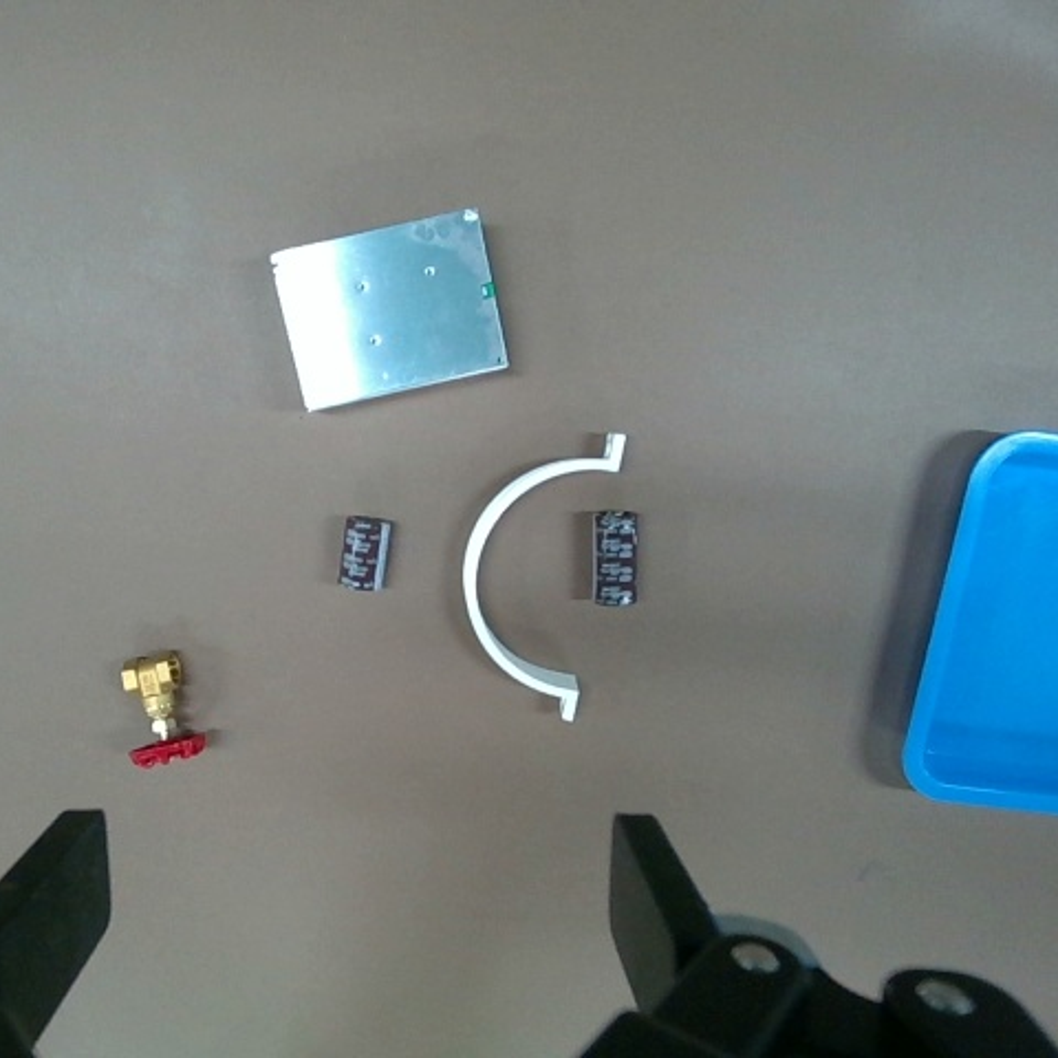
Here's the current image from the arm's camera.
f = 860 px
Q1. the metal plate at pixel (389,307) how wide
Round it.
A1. Approx. 0.13 m.

